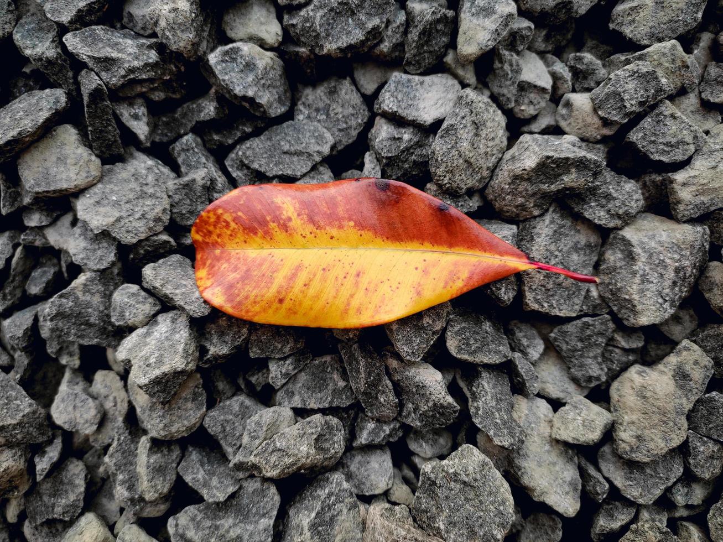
[INFO] breadth of the gray stone @ (658, 402): 2.2 centimeters
[INFO] length estimate for the gray stone @ (658, 402): 3.6 centimeters
[INFO] true distance the leaf blade @ (342, 254) to the gray stone @ (658, 402): 9.3 centimeters
[INFO] width of the leaf blade @ (342, 254) in scene: 3.9 centimeters
[INFO] the leaf blade @ (342, 254) length estimate: 9.0 centimeters
